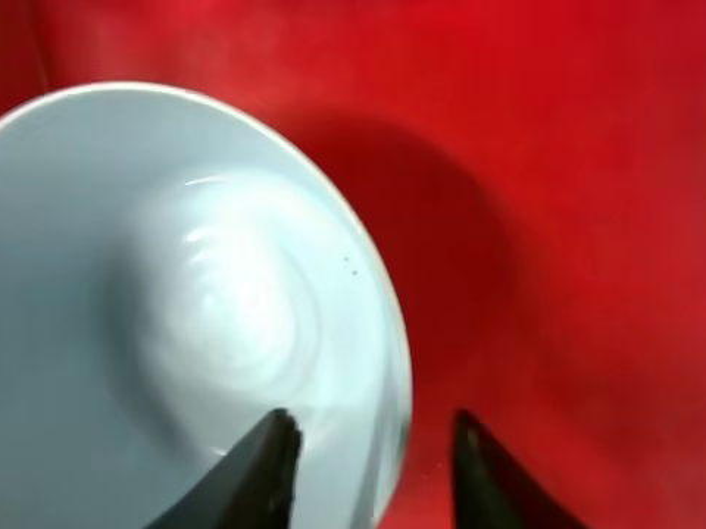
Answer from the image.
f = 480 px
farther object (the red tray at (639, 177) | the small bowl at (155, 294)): the small bowl
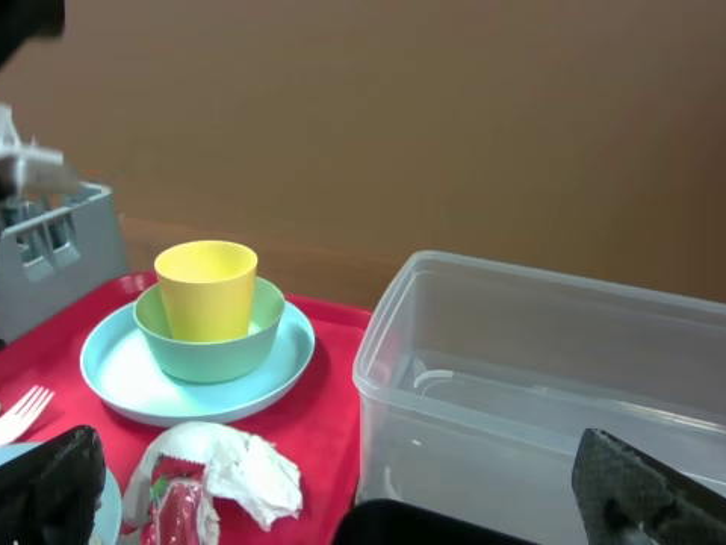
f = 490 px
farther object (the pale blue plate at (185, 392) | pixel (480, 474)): the pale blue plate at (185, 392)
